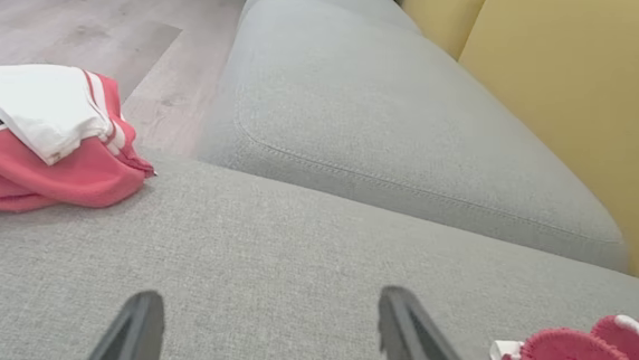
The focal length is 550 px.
quick q: point <549, 200> under 150 cm from the cam?
yes
Would you say point <628, 302> lies more than 20 cm from where the camera is?
yes
What is the true 3D distance from point <150, 40> to point <583, 252>?
approx. 175.9 cm
Does point <150, 40> appear deeper in the image than point <457, 239>?
yes
